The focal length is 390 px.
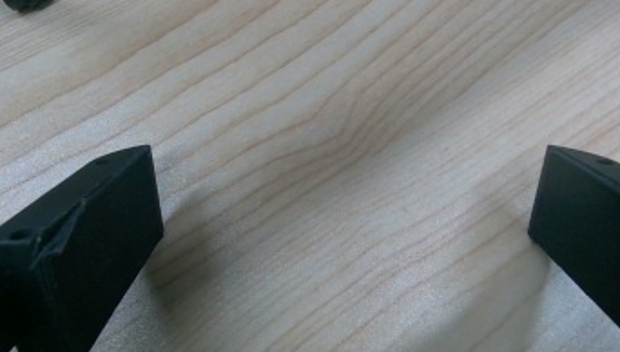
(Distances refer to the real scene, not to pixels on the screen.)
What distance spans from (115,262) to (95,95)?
96 mm

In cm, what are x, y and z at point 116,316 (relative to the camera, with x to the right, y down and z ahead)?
(-5.9, 4.3, 12.2)

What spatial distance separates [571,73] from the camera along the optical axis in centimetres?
15.7

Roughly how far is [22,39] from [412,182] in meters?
0.164

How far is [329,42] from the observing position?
16.0cm

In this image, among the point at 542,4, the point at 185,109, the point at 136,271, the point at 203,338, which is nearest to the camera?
the point at 136,271

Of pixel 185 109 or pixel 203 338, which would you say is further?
pixel 185 109

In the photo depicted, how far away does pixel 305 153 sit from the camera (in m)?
0.142

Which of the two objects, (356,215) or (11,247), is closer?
(11,247)

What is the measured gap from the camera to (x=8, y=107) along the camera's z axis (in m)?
0.146

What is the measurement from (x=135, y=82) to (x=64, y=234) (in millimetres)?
102

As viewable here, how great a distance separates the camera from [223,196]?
0.446 feet

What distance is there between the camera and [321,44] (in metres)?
0.160

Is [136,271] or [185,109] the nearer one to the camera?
[136,271]

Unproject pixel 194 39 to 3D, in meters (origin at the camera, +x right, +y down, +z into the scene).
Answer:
(-0.047, -0.056, 0.159)

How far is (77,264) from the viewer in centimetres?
6.7

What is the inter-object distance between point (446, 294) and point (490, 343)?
0.72 inches

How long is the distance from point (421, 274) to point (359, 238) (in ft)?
0.074

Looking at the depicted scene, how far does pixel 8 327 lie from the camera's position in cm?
6.2

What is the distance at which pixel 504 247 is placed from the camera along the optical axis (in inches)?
5.16

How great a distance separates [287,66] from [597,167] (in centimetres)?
11.0

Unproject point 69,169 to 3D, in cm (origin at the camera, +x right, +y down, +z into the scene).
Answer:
(-8.4, -0.2, 13.8)

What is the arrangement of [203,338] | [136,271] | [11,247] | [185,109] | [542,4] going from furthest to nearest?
1. [542,4]
2. [185,109]
3. [203,338]
4. [136,271]
5. [11,247]
